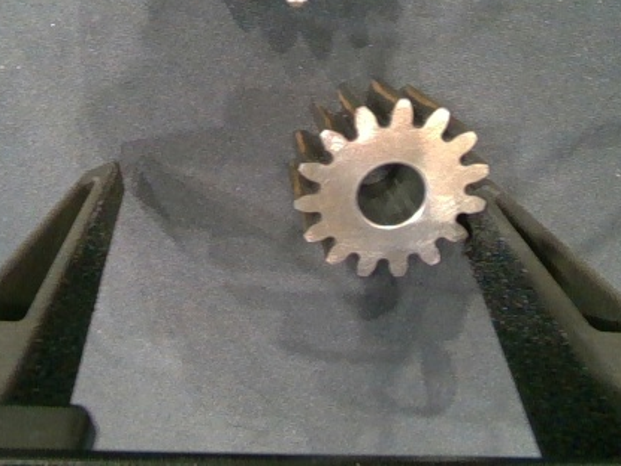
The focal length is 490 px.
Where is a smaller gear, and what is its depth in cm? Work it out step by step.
Pixel: (354, 209)
Endpoints: (293, 179), (481, 179)
Apparent size = 481 − 293 = 188 px
Actual size ≈ 4.0 cm
Distance from the camera = focal length × actual size / apparent size = 490 × 4.0 / 188 = 10.4 cm
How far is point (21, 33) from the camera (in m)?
0.118
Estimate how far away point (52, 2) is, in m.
0.115
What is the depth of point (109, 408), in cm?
16.7
